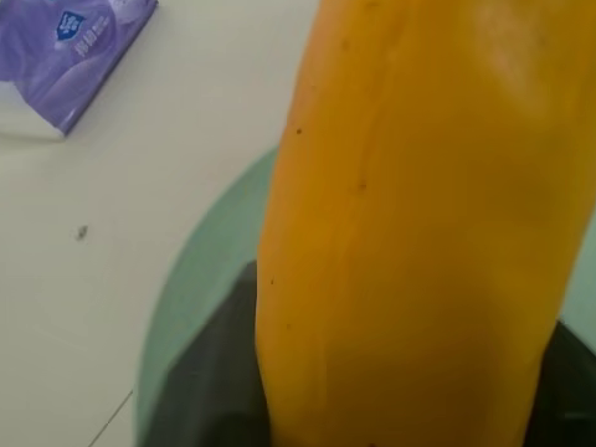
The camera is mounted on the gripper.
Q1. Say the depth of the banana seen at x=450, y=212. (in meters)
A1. Roughly 0.064m.

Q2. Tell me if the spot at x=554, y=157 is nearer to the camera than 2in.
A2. Nope.

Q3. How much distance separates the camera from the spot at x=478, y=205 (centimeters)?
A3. Roughly 6.4cm.

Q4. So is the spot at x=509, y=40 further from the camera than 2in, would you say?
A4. Yep.

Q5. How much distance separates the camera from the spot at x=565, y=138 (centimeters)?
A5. Roughly 6.5cm.

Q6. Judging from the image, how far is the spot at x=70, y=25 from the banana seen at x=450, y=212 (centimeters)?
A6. Roughly 32.7cm.

